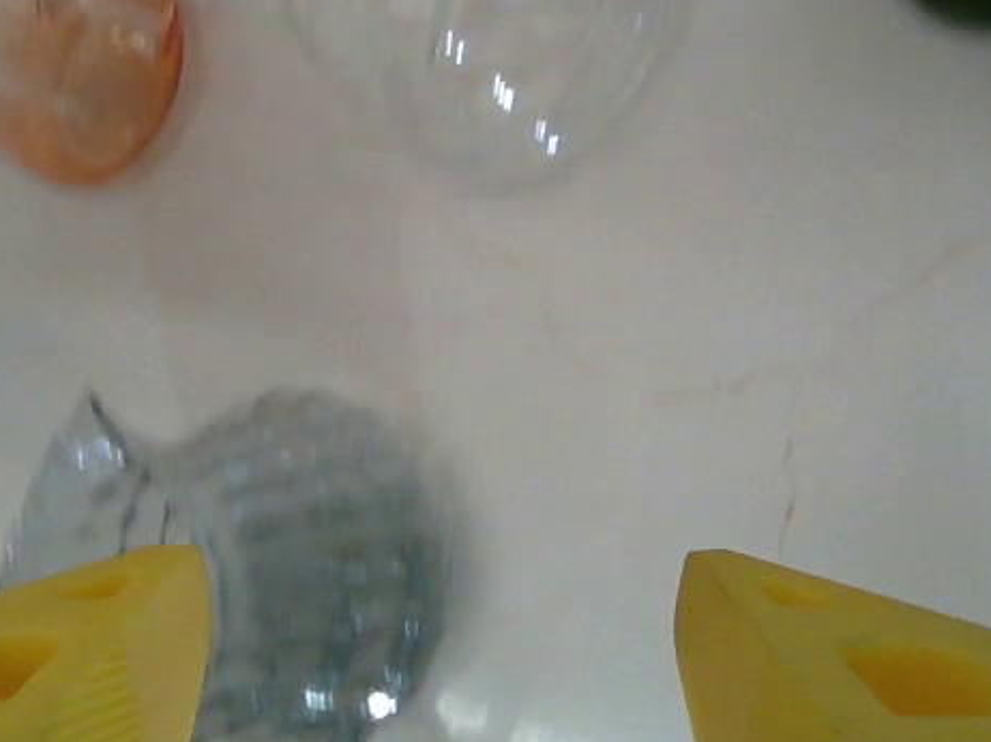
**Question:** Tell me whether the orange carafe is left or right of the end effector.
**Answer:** left

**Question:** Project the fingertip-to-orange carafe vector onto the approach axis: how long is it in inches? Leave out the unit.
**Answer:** 9.6

